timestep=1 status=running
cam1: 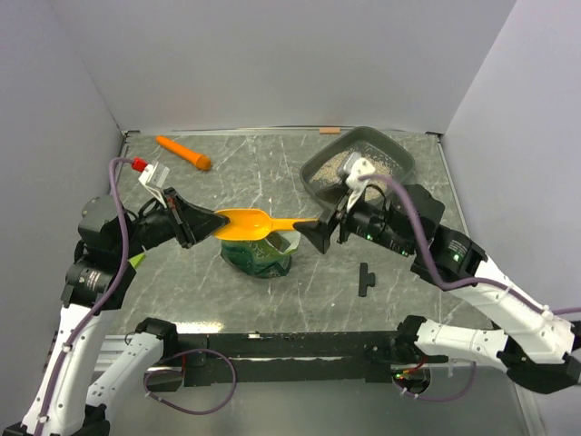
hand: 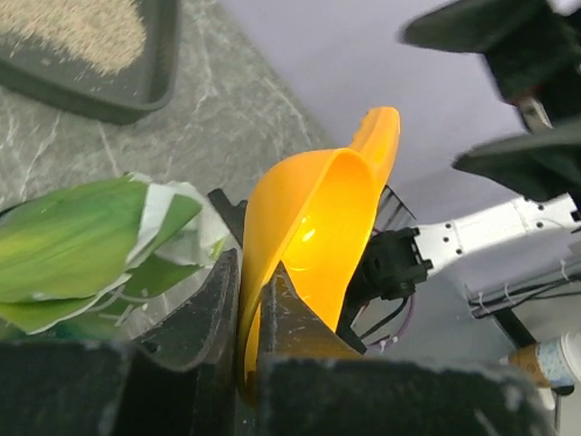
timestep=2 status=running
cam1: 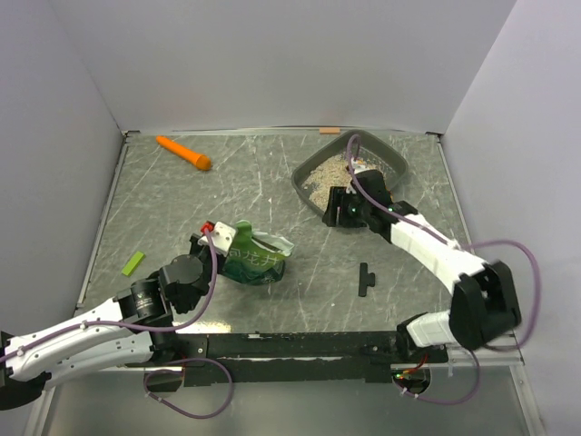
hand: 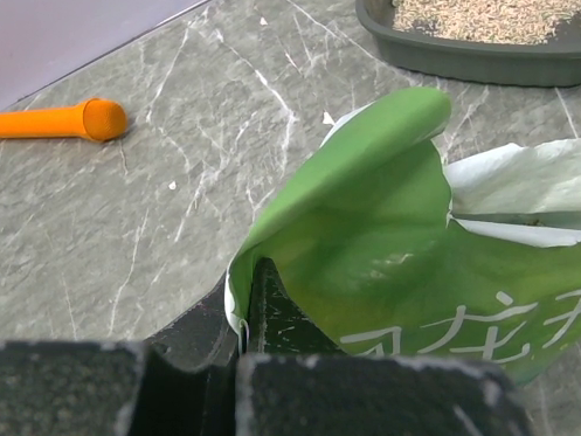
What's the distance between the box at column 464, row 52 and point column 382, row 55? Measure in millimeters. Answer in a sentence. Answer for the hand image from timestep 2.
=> The vector from the box at column 464, row 52 to point column 382, row 55 has a length of 96 mm.
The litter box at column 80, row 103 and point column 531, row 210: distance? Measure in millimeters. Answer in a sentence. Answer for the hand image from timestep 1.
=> The litter box at column 80, row 103 and point column 531, row 210 sit about 556 mm from each other.
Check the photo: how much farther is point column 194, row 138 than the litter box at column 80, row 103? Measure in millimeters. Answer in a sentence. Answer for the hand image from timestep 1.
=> Behind the litter box at column 80, row 103, at a greater camera distance, sits point column 194, row 138, by 134 mm.
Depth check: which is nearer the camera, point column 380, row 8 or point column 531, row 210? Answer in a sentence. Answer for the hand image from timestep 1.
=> Of point column 380, row 8 and point column 531, row 210, the camera is closer to point column 531, row 210.
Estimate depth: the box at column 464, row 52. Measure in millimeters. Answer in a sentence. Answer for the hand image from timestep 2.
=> The box at column 464, row 52 has a depth from the camera of 403 mm.
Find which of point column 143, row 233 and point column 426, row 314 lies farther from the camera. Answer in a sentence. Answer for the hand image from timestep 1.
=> Between point column 143, row 233 and point column 426, row 314, the one lying at greater depth is point column 426, row 314.
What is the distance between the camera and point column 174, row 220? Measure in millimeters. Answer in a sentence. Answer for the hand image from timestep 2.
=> The distance from the camera to point column 174, row 220 is 461 mm.
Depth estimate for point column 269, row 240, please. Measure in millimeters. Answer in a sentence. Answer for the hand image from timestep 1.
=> By my estimate, point column 269, row 240 is 138 mm from the camera.
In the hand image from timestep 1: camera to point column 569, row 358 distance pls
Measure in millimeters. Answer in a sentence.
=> The camera is separated from point column 569, row 358 by 787 mm.
